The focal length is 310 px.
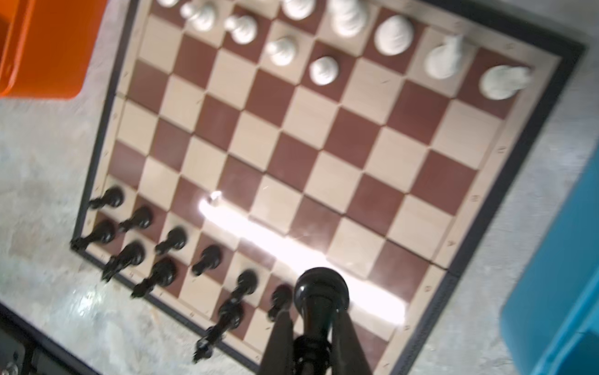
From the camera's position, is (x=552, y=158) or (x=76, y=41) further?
(x=76, y=41)

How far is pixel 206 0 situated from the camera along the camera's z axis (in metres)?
0.208

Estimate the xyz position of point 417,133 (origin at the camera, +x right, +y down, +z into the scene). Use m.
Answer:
(0.074, -0.032, 0.190)

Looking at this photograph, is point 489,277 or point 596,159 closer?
point 596,159

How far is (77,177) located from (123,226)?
97 mm

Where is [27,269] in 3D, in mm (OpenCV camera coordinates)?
(-276, 76, 338)

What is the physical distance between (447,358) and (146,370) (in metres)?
0.269

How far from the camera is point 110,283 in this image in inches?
12.21

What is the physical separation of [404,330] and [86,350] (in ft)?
1.027

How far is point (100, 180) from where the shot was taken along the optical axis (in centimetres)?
26.6

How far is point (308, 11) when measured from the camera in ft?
0.614

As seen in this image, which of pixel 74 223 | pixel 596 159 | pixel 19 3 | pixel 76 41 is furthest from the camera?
pixel 74 223

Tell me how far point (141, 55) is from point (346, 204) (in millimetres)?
185

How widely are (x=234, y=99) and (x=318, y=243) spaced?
112 mm

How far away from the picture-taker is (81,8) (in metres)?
0.232

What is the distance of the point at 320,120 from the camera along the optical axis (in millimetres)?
205

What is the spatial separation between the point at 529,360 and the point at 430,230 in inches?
3.06

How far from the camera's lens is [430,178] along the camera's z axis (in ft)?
0.636

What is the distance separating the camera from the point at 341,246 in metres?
0.219

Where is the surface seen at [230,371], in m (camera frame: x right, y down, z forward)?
(-0.059, 0.147, 0.291)

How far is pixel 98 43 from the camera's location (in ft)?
0.850

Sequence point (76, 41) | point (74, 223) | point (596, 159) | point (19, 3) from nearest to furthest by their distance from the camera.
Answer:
point (596, 159), point (19, 3), point (76, 41), point (74, 223)

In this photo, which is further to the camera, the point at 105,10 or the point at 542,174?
the point at 105,10
